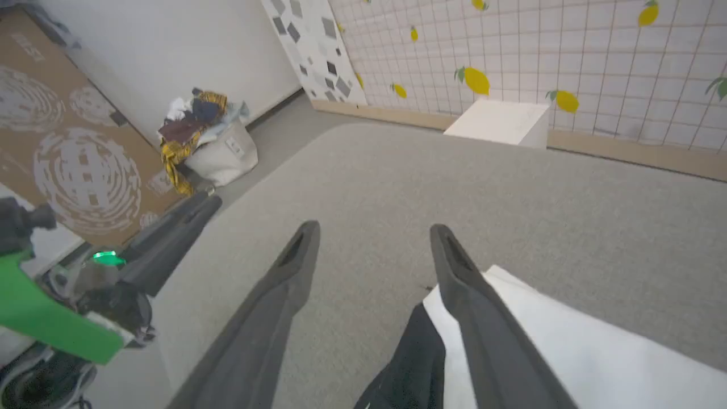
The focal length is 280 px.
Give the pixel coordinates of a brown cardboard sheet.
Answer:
(68, 142)

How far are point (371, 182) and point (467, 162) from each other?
134mm

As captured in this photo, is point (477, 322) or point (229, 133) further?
point (229, 133)

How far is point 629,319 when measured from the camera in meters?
0.185

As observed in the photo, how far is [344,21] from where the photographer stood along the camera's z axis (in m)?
1.080

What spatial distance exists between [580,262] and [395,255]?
15.9 centimetres

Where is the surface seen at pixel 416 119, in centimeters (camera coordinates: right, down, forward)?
(22.6, -35.5, 117.8)

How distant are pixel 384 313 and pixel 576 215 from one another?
0.200m

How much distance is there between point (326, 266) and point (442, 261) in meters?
0.243

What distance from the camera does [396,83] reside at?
1.120 meters

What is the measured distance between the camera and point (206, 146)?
1.401 meters

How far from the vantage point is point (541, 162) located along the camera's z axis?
32.5 centimetres

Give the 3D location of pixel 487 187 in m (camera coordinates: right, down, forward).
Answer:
(0.142, -0.019, 0.321)

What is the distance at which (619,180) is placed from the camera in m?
0.271

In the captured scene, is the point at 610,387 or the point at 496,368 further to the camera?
the point at 610,387

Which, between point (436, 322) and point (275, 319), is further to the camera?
point (436, 322)

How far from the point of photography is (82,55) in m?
1.311

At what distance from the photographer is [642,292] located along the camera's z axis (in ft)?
0.636
